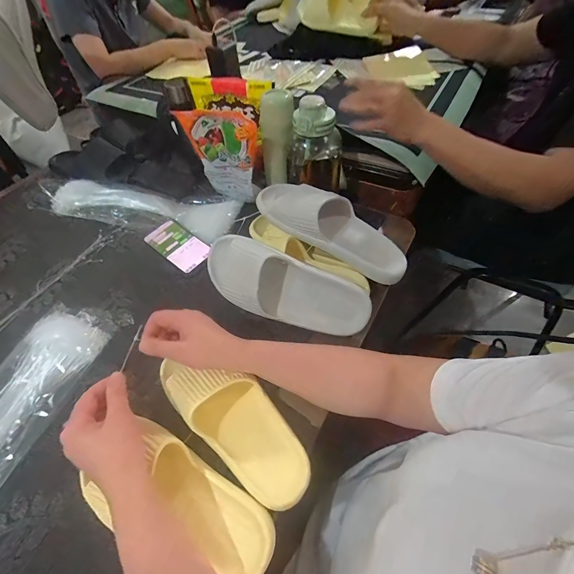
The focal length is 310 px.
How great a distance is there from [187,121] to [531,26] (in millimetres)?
814

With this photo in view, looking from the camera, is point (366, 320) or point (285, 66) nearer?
point (366, 320)

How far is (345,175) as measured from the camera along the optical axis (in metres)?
0.660

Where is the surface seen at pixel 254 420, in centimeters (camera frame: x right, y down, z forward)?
(-4.0, 16.8, 39.5)

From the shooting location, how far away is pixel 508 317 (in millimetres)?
1182

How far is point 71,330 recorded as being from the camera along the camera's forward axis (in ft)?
1.588

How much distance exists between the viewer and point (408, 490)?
27.9 centimetres

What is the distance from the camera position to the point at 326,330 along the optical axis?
0.478 meters

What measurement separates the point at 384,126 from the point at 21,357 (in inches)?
26.94

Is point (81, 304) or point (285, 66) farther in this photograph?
point (285, 66)

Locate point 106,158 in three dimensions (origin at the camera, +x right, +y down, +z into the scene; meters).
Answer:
(-0.468, -0.332, 0.810)

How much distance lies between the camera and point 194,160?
0.775 metres

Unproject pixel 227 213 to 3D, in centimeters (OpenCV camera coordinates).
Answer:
(-12.7, -15.8, 66.7)

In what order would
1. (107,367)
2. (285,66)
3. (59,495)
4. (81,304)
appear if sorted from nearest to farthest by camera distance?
(59,495) → (107,367) → (81,304) → (285,66)

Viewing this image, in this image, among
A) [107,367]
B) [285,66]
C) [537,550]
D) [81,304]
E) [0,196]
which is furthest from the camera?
[285,66]

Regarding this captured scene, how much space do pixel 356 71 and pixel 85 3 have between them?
0.836 metres

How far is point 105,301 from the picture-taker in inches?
22.04

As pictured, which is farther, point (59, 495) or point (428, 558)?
point (59, 495)

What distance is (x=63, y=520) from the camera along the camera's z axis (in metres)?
0.372

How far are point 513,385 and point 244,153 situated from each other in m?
0.551

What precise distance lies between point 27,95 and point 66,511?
83.7 centimetres

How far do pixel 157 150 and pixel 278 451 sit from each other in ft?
2.529

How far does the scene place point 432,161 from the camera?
0.569 metres
